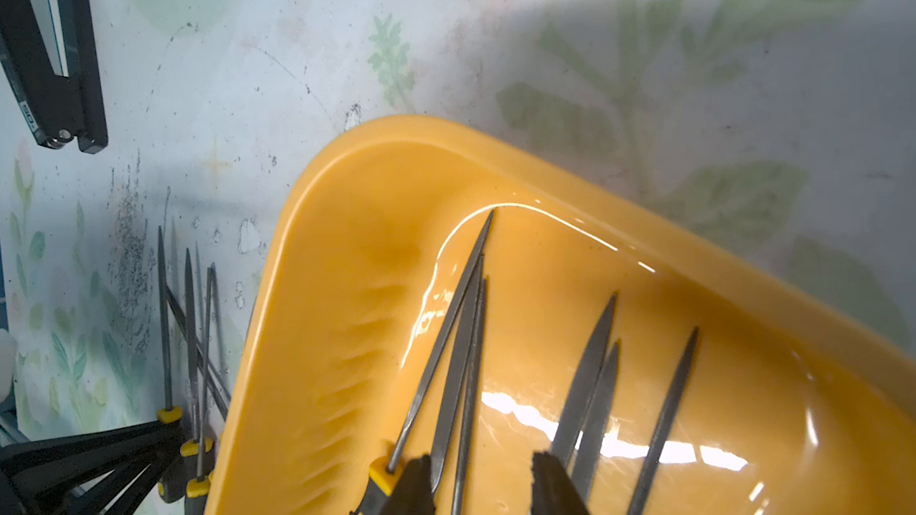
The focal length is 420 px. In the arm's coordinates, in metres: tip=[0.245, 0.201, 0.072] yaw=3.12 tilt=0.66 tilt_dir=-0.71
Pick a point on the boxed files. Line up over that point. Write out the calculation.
Boxed files: pixel (584, 385)
Going straight down, the gripper lands at: (558, 381)
Error right in the image ≈ 0.009 m
Error up in the image ≈ 0.001 m
Image right, in the arm's axes = (cos(yaw), sin(yaw)) = (cos(3.12), sin(3.12)) = (-1.000, 0.022)
Image up, in the arm's axes = (-sin(yaw), cos(yaw)) = (-0.022, -1.000)
Move = error right × image right + error up × image up = 0.009 × (-1.000, 0.022) + 0.001 × (-0.022, -1.000) = (-0.009, -0.001) m
Target = tip + move = (0.245, 0.201) + (-0.009, -0.001) = (0.236, 0.200) m
Length of the move = √((-0.009)² + (-0.001)²) = 0.009 m
Lined up already (within 0.02 m)? 0.009 < 0.02, so yes
